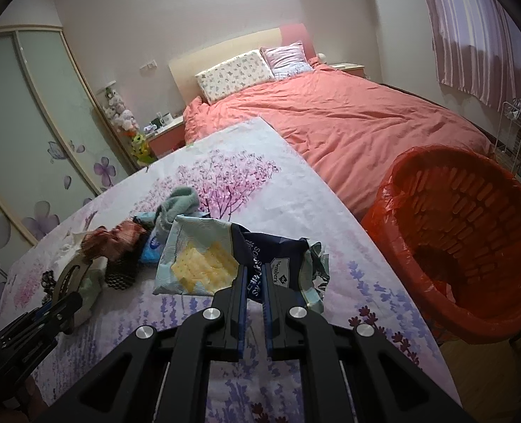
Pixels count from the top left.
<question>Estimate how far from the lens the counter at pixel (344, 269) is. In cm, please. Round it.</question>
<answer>That's 15 cm.</answer>
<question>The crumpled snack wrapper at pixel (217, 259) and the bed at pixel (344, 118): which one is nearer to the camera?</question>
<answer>Closer: the crumpled snack wrapper</answer>
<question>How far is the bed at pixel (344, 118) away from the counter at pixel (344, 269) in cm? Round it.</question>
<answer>Roughly 94 cm.</answer>
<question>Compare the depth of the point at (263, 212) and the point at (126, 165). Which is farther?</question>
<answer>Probably the point at (126, 165).</answer>
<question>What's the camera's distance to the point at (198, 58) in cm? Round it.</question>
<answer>162 cm, roughly.</answer>
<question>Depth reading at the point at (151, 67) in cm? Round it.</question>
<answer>Looks like 158 cm.</answer>
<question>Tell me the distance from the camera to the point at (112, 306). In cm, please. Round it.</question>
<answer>Close to 18 cm.</answer>
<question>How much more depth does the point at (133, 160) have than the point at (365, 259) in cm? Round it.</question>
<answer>190 cm farther.</answer>
